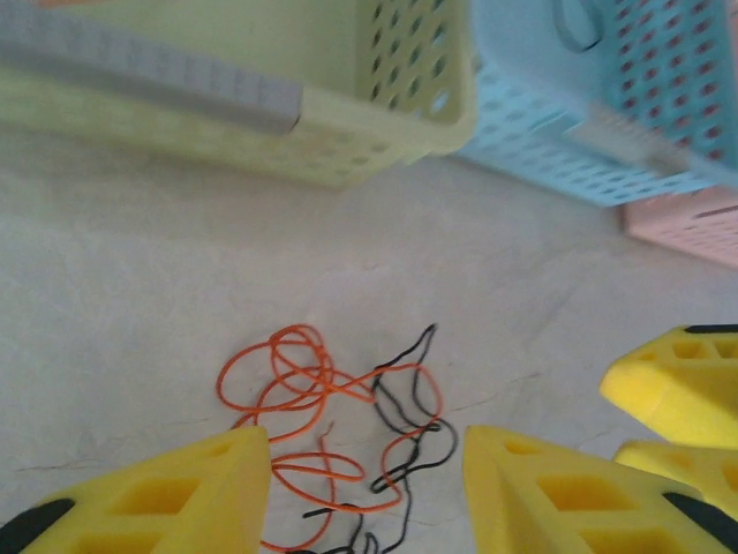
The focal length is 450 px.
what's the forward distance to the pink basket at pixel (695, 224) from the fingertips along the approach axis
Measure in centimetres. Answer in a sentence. Along the gripper's pointing direction, the pink basket at pixel (695, 224) lies ahead of the fingertips by 20.8 centimetres.
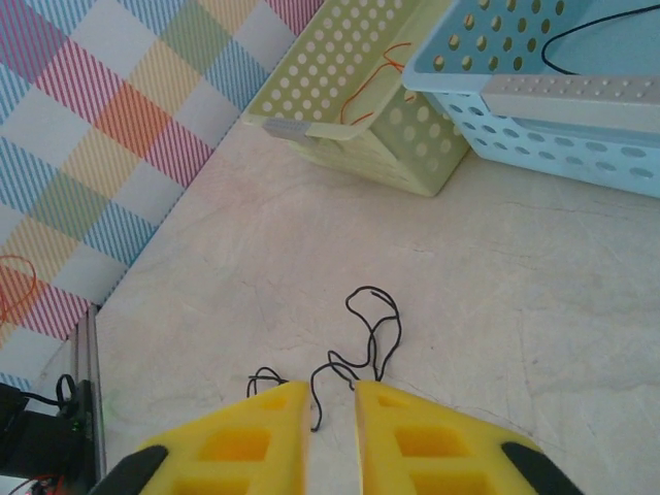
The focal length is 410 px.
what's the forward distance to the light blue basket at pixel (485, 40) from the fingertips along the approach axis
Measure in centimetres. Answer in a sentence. Along the gripper's pointing direction, the light blue basket at pixel (485, 40) lies ahead of the fingertips by 20.2 centimetres.
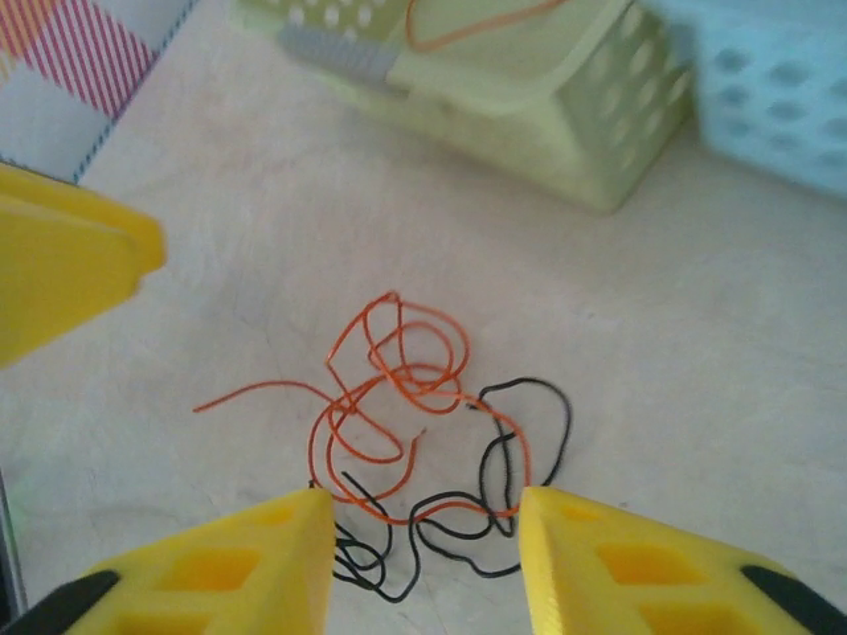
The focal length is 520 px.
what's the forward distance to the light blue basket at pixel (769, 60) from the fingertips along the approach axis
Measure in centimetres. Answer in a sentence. Along the gripper's pointing direction, the light blue basket at pixel (769, 60) lies ahead of the fingertips by 7.4 centimetres.
